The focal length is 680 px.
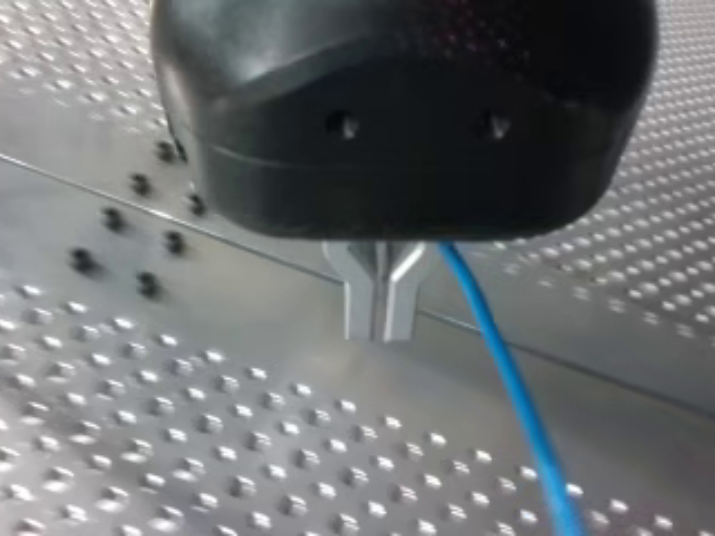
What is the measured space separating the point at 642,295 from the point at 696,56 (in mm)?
378

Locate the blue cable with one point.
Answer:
(510, 391)

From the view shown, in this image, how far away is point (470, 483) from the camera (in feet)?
0.926

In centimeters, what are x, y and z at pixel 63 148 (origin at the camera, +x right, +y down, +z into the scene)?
(-15.2, -6.2, 34.8)

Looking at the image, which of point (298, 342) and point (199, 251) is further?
point (199, 251)

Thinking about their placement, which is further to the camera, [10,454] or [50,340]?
[50,340]

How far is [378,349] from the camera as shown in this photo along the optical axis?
0.317 m

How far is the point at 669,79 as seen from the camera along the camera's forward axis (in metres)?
0.612

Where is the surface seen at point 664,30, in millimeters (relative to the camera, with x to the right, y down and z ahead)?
(301, -234, 690)

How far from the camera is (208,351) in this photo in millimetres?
289

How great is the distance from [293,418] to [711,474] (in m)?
0.197

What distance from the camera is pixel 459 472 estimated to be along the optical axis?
0.944 ft

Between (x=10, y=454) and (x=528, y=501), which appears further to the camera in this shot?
(x=528, y=501)

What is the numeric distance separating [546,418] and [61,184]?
0.258 meters

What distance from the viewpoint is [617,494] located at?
0.298 m

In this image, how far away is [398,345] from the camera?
0.322m

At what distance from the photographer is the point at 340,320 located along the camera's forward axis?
0.323 m

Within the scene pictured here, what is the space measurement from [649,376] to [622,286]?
0.063 meters
